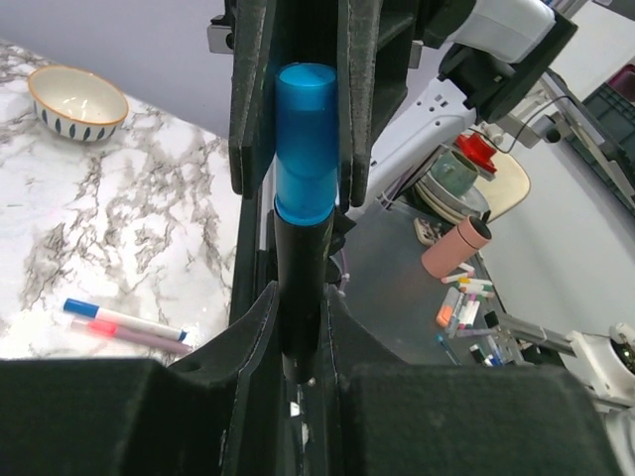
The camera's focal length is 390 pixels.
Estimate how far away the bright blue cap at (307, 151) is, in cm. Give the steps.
True size ≈ 3.9 cm
Opposite edges: (307, 63), (307, 225)
Size in pixels = 225 − 63 = 162 px
Depth = focal length × true size ÷ size in pixels = 390 × 3.9 ÷ 162 = 9.4 cm
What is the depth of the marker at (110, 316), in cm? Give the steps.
True size ≈ 12.0 cm
Opposite edges: (65, 304), (184, 336)
Size in pixels = √((184 − 65)² + (336 − 304)²) = 123 px
Depth = focal length × true size ÷ size in pixels = 390 × 12.0 ÷ 123 = 38.0 cm
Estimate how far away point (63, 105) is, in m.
0.519
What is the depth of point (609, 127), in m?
2.235
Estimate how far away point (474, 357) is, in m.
0.699
